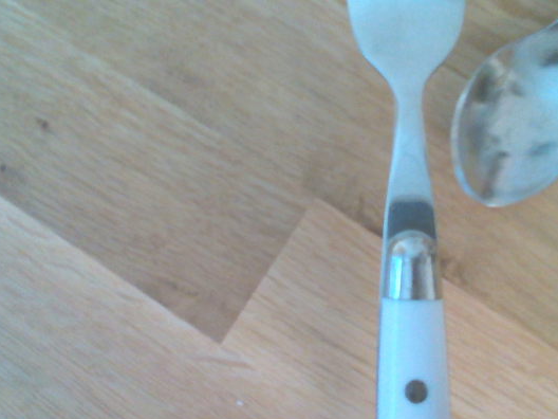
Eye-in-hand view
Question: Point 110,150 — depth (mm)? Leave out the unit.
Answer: 186

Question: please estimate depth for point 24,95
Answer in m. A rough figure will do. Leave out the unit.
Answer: 0.19

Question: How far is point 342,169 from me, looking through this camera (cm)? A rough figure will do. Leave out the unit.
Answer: 18

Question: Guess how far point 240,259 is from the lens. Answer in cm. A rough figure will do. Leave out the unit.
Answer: 18

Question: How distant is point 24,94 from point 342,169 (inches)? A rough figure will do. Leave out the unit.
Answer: 4

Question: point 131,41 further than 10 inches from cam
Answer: No

